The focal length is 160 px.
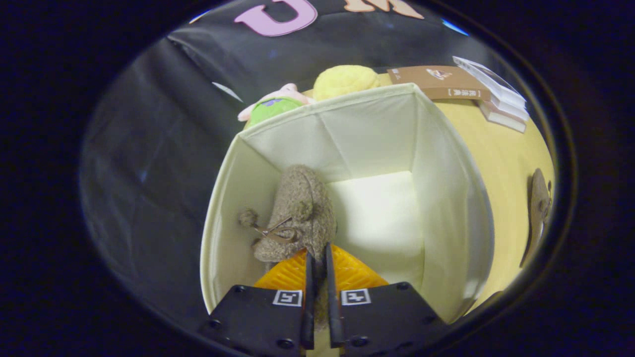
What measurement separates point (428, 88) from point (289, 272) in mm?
439

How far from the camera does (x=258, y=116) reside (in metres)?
0.340

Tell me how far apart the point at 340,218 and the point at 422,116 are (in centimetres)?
18.4

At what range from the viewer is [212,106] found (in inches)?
20.06

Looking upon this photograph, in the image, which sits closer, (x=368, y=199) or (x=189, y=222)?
(x=368, y=199)

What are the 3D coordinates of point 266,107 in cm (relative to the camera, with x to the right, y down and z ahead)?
(-13.1, -21.1, 33.0)

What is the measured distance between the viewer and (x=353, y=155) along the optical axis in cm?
19.5

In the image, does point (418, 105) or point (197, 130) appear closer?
point (418, 105)

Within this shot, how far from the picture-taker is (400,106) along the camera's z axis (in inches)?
4.73

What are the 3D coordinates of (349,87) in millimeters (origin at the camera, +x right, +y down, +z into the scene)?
(57, -230, 275)

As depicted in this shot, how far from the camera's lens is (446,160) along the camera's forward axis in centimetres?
9.1

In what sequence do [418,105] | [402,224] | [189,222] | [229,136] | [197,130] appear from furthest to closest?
1. [229,136]
2. [197,130]
3. [189,222]
4. [402,224]
5. [418,105]

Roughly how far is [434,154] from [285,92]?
1.326 ft

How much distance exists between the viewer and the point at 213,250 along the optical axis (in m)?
0.110

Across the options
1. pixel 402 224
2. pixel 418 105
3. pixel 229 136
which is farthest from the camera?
pixel 229 136

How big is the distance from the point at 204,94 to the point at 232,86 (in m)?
0.173

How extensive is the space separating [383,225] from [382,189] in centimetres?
5.8

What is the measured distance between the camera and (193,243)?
35.8cm

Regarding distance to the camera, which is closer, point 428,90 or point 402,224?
point 402,224

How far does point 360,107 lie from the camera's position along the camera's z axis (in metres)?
0.130

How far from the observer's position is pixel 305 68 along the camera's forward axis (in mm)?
537

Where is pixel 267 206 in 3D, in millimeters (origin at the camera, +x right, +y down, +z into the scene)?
(-68, 30, 193)

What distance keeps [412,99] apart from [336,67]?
0.341m
